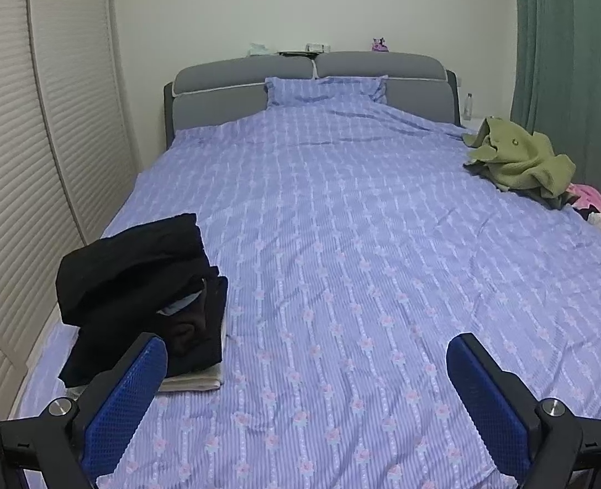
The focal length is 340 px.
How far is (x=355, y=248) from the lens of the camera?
85.0 cm

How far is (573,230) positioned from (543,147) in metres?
0.385

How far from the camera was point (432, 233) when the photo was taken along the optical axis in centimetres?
90.1

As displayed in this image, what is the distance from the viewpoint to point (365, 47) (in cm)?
203.6

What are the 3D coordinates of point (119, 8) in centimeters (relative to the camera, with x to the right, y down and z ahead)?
(-129.4, -165.6, 172.3)

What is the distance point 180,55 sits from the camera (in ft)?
6.522

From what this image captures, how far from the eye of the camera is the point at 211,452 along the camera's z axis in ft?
1.506

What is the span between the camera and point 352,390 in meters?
0.541

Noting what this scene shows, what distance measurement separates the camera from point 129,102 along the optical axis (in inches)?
84.08

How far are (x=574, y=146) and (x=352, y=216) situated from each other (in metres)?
1.760

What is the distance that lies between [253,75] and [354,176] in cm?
115.8

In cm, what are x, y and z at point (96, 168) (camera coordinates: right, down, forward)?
(-127.3, -46.8, 181.3)

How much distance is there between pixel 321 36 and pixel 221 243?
180.9 centimetres

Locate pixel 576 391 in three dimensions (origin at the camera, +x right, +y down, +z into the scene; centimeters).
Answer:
(54.4, 29.3, 46.0)

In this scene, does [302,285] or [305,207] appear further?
[305,207]

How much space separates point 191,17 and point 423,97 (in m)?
1.632

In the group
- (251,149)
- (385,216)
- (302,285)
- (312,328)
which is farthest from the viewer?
(251,149)

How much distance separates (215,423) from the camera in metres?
0.503

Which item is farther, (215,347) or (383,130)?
(383,130)

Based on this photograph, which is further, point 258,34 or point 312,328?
point 258,34

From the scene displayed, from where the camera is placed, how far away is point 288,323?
671mm

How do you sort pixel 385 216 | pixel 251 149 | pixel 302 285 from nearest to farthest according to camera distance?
pixel 302 285
pixel 385 216
pixel 251 149

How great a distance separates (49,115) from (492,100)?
2982mm
